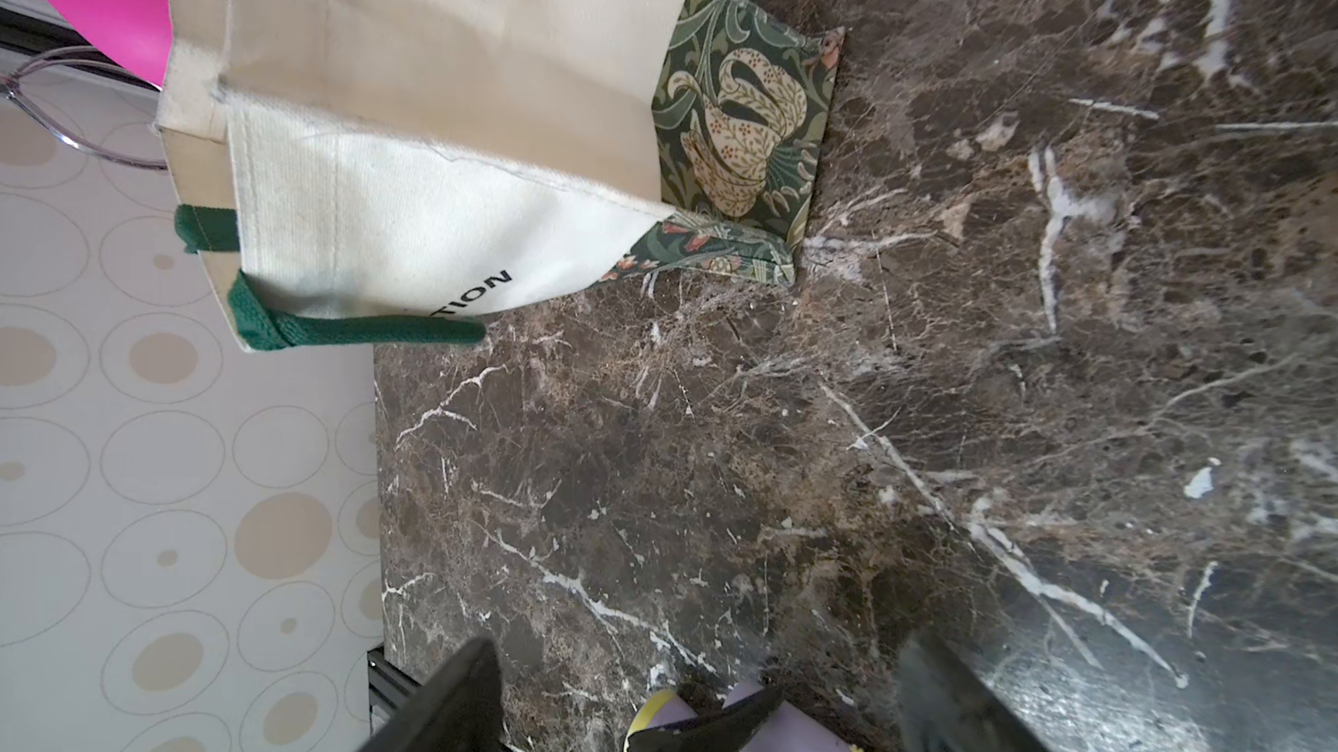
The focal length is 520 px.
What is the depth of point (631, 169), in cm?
22.2
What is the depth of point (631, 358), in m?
0.379
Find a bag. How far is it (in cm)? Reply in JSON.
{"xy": [483, 111], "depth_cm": 18.4}
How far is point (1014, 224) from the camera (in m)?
0.220
